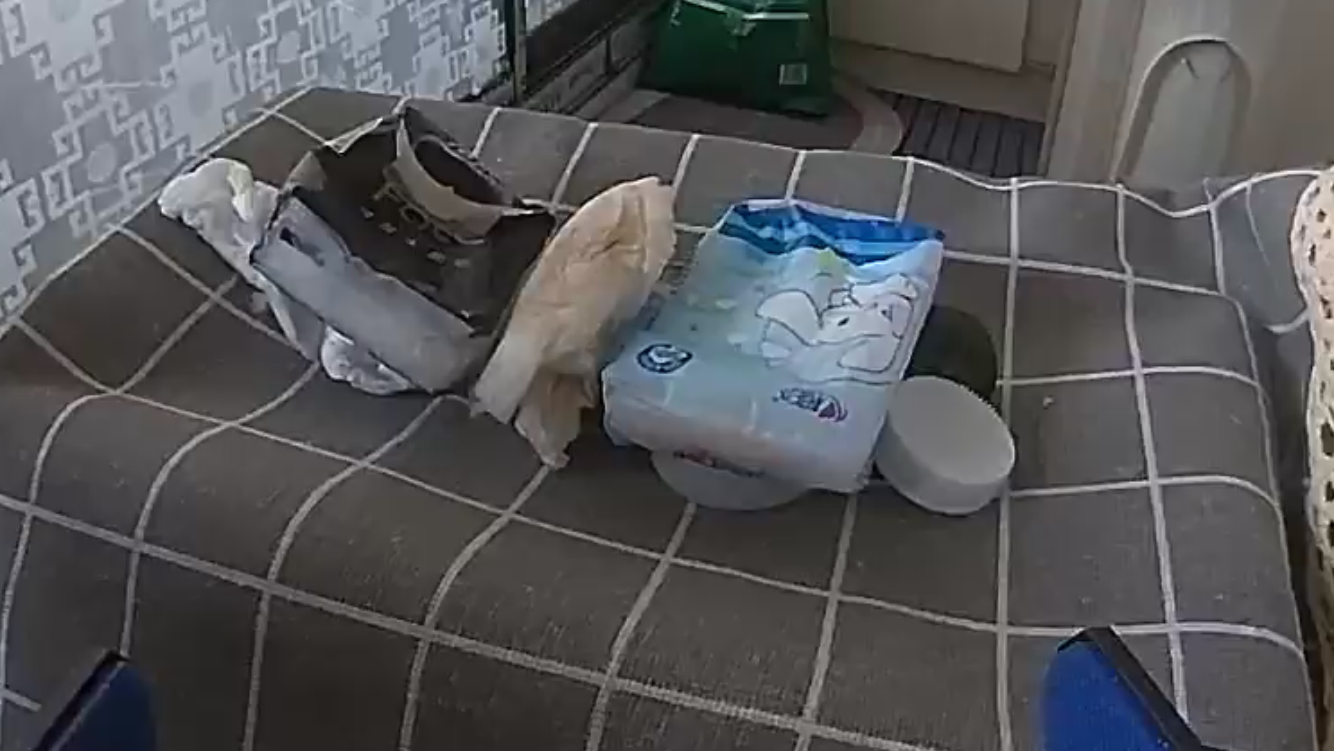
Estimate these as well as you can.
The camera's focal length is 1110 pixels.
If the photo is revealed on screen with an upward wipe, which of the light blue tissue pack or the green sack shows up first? the light blue tissue pack
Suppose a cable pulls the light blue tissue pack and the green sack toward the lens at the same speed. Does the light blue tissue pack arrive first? yes
